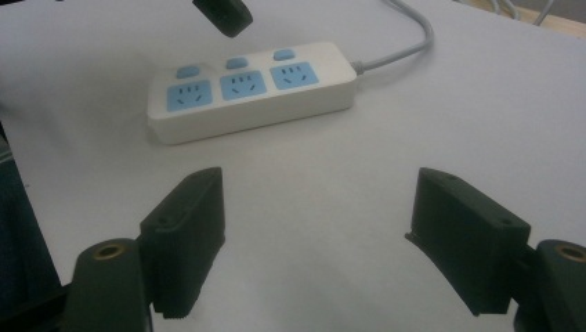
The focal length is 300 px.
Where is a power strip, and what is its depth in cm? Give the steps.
Position in the image: (256, 90)
Endpoints: (149, 110), (355, 69)
Size in the image = √((355 − 149)² + (110 − 69)²) = 210 px
Real size ≈ 16.3 cm
Depth = focal length × real size / size in the image = 300 × 16.3 / 210 = 23.3 cm
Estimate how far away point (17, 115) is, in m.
0.267
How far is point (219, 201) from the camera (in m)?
0.094
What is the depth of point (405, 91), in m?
0.268
